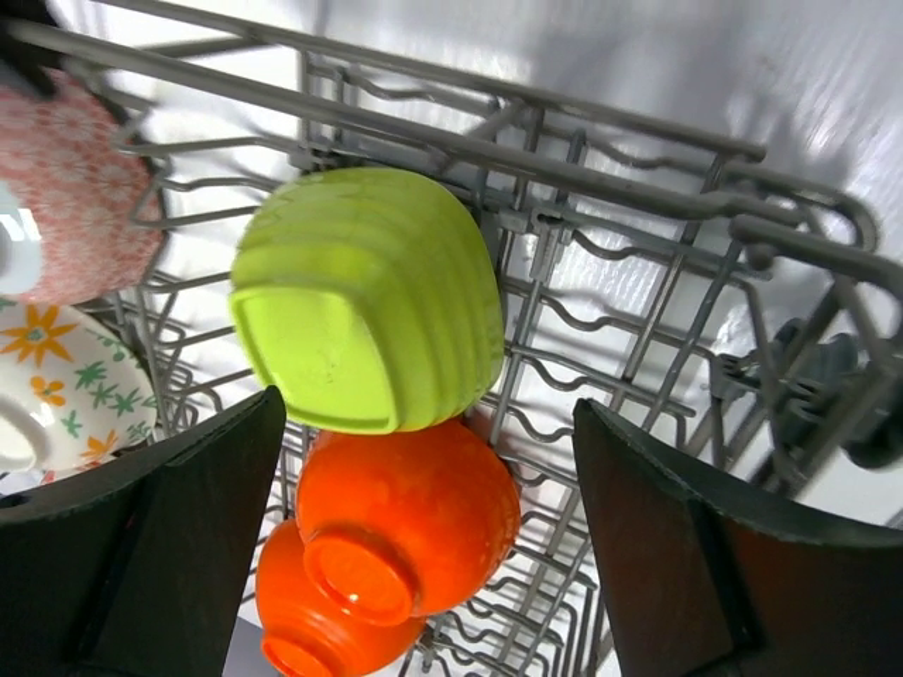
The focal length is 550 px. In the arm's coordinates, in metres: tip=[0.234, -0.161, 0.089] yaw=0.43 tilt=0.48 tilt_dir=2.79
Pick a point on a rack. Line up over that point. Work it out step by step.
Rack: at (559, 177)
Where the gripper would land: (487, 319)
Offset right in the picture ≈ 0.031 m
Offset up in the picture ≈ 0.068 m
Picture right, in the arm's axes = (cos(yaw), sin(yaw)) = (cos(0.43), sin(0.43)) = (0.909, 0.417)
Picture up, in the arm's axes = (-sin(yaw), cos(yaw)) = (-0.417, 0.909)
Move = offset right * picture right + offset up * picture up = 0.031 * (0.909, 0.417) + 0.068 * (-0.417, 0.909) = (0.000, 0.075) m
Target = tip + move = (0.234, -0.161) + (0.000, 0.075) = (0.234, -0.086) m
Length of the move = sqrt(0.000^2 + 0.075^2) = 0.075 m
Lined up to begin with (within 0.02 m)? 0.075 >= 0.02, so no
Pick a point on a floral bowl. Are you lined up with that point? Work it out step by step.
Floral bowl: at (76, 394)
Where the gripper would land: (487, 319)
Offset right in the picture ≈ -0.221 m
Offset up in the picture ≈ -0.083 m
Picture right, in the arm's axes = (cos(yaw), sin(yaw)) = (cos(0.43), sin(0.43)) = (0.909, 0.417)
Picture up, in the arm's axes = (-sin(yaw), cos(yaw)) = (-0.417, 0.909)
Move = offset right * picture right + offset up * picture up = -0.221 * (0.909, 0.417) + (-0.083) * (-0.417, 0.909) = (-0.166, -0.168) m
Target = tip + move = (0.234, -0.161) + (-0.166, -0.168) = (0.068, -0.329) m
Length of the move = sqrt((-0.166)^2 + (-0.168)^2) = 0.236 m
Lined up (within 0.02 m)? 0.236 >= 0.02, so no
